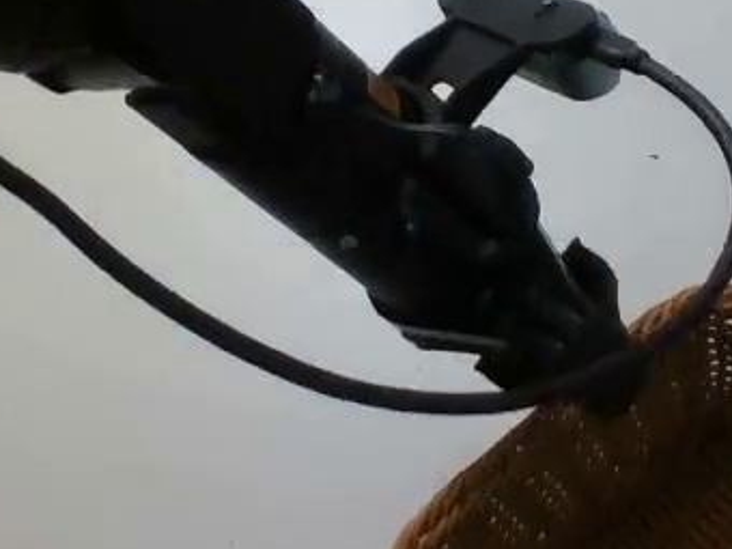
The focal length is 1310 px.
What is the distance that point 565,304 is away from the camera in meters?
0.415

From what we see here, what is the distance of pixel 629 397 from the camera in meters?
0.454

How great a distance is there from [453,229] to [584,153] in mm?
245

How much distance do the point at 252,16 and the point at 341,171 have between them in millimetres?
55

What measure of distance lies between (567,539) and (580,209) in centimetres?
16.2

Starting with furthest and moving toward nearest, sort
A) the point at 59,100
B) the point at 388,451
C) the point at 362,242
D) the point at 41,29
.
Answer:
1. the point at 59,100
2. the point at 388,451
3. the point at 362,242
4. the point at 41,29

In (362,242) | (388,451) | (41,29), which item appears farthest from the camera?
(388,451)

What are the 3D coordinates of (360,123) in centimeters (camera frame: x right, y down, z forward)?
(-0.2, -4.2, 36.3)

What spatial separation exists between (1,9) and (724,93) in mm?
411

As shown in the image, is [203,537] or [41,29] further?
[203,537]

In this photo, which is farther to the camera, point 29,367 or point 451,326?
point 29,367

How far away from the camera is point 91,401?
24.78 inches

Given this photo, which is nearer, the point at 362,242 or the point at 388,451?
the point at 362,242

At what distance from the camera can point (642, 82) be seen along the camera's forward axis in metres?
0.633

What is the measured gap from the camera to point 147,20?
314 mm

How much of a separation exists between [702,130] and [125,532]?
32.3 centimetres

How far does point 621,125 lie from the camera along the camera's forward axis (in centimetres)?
62.5

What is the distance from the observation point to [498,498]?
497 millimetres

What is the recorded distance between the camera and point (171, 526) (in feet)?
1.932

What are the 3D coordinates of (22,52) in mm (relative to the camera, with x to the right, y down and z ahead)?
(-80, -52, 308)

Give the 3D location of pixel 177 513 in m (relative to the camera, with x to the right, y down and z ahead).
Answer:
(-0.084, 0.106, 0.591)

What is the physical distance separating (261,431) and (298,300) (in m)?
0.066

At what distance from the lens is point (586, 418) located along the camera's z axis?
0.503 m
